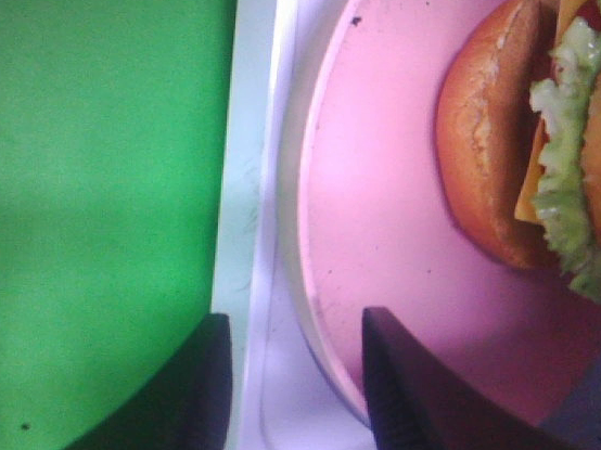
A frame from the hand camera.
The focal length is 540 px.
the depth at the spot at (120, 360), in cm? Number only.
20.4
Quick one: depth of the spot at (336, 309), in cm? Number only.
18.6
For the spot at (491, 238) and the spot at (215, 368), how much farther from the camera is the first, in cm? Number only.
10.8
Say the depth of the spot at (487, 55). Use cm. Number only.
18.5
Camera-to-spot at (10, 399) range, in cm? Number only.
18.3
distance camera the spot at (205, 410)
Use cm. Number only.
9.0
